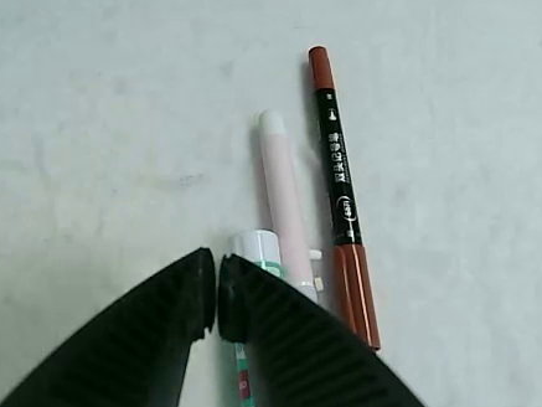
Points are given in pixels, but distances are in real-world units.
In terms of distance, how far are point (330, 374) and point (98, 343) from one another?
0.045 metres

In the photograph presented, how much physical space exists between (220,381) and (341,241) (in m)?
0.087

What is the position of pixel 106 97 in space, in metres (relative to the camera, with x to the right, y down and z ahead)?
(-0.095, -0.061, 0.321)

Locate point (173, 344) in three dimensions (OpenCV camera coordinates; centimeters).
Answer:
(-2.0, 2.8, 11.2)

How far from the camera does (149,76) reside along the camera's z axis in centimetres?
33.1

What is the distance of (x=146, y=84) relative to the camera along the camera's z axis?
32.8 cm

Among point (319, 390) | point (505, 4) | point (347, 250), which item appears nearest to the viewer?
point (319, 390)

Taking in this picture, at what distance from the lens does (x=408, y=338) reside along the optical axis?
10.44 inches

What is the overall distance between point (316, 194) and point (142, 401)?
0.214 m

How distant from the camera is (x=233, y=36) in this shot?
13.90 inches

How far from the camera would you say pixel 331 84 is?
0.323 metres

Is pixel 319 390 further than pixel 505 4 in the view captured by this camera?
No

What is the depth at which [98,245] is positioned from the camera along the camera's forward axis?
0.274m

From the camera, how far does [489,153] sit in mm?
325

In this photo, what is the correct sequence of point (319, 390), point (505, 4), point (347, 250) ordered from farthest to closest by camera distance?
point (505, 4), point (347, 250), point (319, 390)

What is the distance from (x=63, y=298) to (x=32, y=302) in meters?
0.014

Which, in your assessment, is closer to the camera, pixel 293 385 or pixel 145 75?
pixel 293 385

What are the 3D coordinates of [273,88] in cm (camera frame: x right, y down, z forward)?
(0.1, -6.9, 33.5)

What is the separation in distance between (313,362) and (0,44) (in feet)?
1.017

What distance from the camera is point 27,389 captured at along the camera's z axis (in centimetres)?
9.3

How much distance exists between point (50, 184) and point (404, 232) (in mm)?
187

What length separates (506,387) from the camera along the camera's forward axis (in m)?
0.257

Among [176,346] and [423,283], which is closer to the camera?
[176,346]
